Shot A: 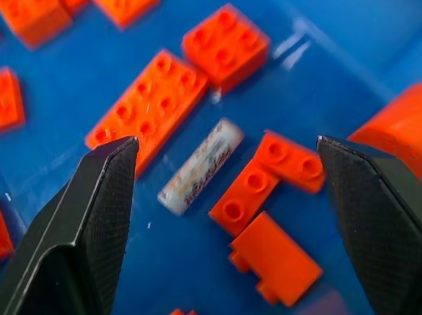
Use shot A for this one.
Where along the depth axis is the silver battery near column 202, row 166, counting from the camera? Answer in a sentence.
Relative to the camera, the silver battery near column 202, row 166 sits at a depth of 150 mm.
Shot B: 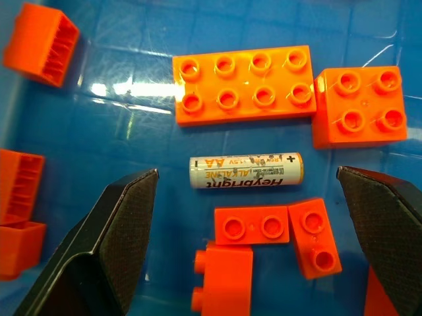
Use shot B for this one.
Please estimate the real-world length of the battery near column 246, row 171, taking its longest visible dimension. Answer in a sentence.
In the real world, the longest dimension of the battery near column 246, row 171 is about 46 mm.
